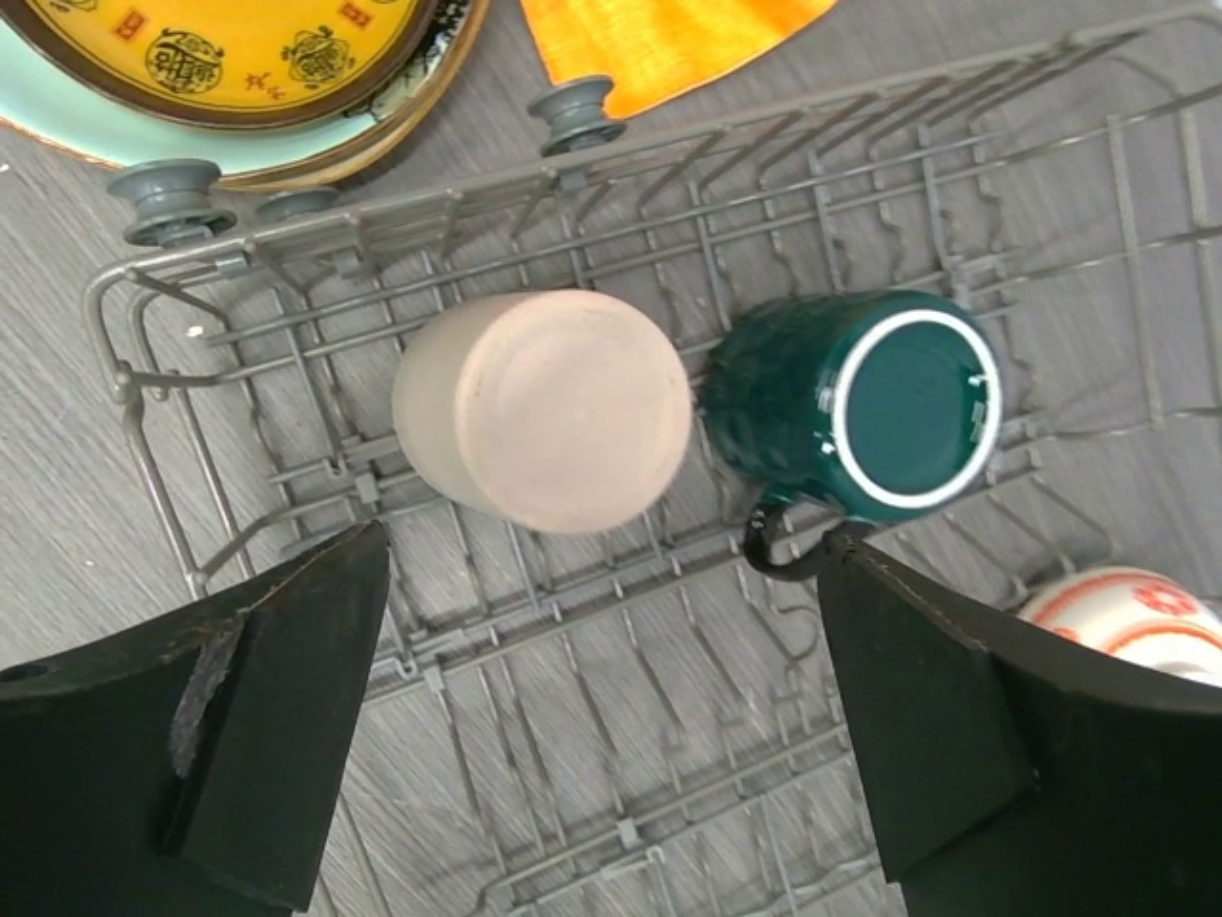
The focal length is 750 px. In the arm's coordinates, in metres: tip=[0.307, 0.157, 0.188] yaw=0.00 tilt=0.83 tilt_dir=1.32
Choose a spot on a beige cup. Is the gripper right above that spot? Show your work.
Beige cup: pixel (541, 402)
Going straight down, the gripper lands at: (563, 520)
Offset right in the picture ≈ -0.006 m
Offset up in the picture ≈ 0.028 m
Picture right, in the arm's axes = (cos(yaw), sin(yaw)) = (cos(0.00), sin(0.00)) = (1.000, 0.000)
Picture up, in the arm's axes = (-sin(yaw), cos(yaw)) = (0.000, 1.000)
Move = offset right * picture right + offset up * picture up = -0.006 * (1.000, 0.000) + 0.028 * (0.000, 1.000) = (-0.006, 0.028) m
Target = tip + move = (0.307, 0.157) + (-0.006, 0.028) = (0.301, 0.185) m
Distance to move = sqrt((-0.006)^2 + 0.028^2) = 0.029 m
Lined up (within 0.02 m)? 0.029 >= 0.02, so no
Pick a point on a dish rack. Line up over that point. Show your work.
Dish rack: pixel (604, 721)
Going straight down, the gripper lands at: (563, 520)
Offset right in the picture ≈ 0.048 m
Offset up in the picture ≈ -0.117 m
Picture right, in the arm's axes = (cos(yaw), sin(yaw)) = (cos(0.00), sin(0.00)) = (1.000, 0.000)
Picture up, in the arm's axes = (-sin(yaw), cos(yaw)) = (0.000, 1.000)
Move = offset right * picture right + offset up * picture up = 0.048 * (1.000, 0.000) + (-0.117) * (0.000, 1.000) = (0.048, -0.117) m
Target = tip + move = (0.307, 0.157) + (0.048, -0.117) = (0.355, 0.040) m
Distance to move = sqrt(0.048^2 + (-0.117)^2) = 0.126 m
Lined up before the move (within 0.02 m)? 0.126 >= 0.02, so no
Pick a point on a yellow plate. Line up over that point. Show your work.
Yellow plate: pixel (218, 62)
Going straight down, the gripper lands at: (563, 520)
Offset right in the picture ≈ -0.098 m
Offset up in the picture ≈ 0.143 m
Picture right, in the arm's axes = (cos(yaw), sin(yaw)) = (cos(0.00), sin(0.00)) = (1.000, 0.000)
Picture up, in the arm's axes = (-sin(yaw), cos(yaw)) = (0.000, 1.000)
Move = offset right * picture right + offset up * picture up = -0.098 * (1.000, 0.000) + 0.143 * (0.000, 1.000) = (-0.098, 0.143) m
Target = tip + move = (0.307, 0.157) + (-0.098, 0.143) = (0.209, 0.300) m
Distance to move = sqrt((-0.098)^2 + 0.143^2) = 0.173 m
Lined up before the move (within 0.02 m)? 0.173 >= 0.02, so no
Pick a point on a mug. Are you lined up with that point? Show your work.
Mug: pixel (854, 402)
Going straight down, the gripper lands at: (563, 520)
Offset right in the picture ≈ 0.108 m
Offset up in the picture ≈ 0.030 m
Picture right, in the arm's axes = (cos(yaw), sin(yaw)) = (cos(0.00), sin(0.00)) = (1.000, 0.000)
Picture up, in the arm's axes = (-sin(yaw), cos(yaw)) = (0.000, 1.000)
Move = offset right * picture right + offset up * picture up = 0.108 * (1.000, 0.000) + 0.030 * (0.000, 1.000) = (0.108, 0.030) m
Target = tip + move = (0.307, 0.157) + (0.108, 0.030) = (0.415, 0.187) m
Distance to move = sqrt(0.108^2 + 0.030^2) = 0.112 m
Lined up (within 0.02 m)? 0.112 >= 0.02, so no
